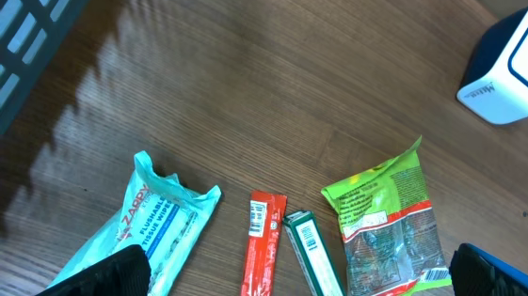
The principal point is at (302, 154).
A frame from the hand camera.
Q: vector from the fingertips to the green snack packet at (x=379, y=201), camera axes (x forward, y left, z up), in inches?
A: (8.2, -3.1, -0.5)
